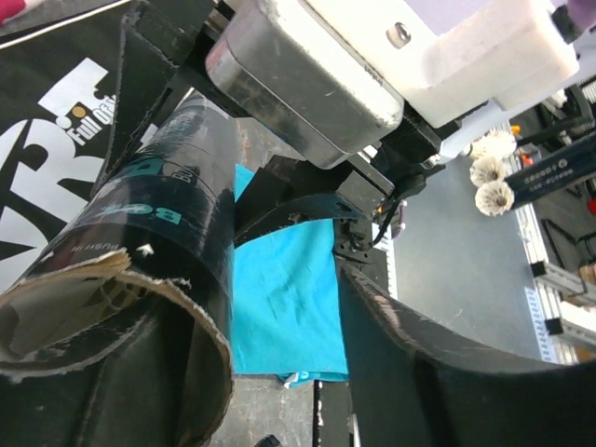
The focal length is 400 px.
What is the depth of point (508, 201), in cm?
75.6
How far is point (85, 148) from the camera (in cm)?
38.3
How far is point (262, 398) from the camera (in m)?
0.389
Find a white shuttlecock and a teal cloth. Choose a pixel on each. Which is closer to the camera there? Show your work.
White shuttlecock: pixel (493, 195), depth ≈ 76.6 cm
Teal cloth: pixel (288, 342), depth ≈ 39.3 cm
Comparison: 39.3 < 76.6
Closer: teal cloth
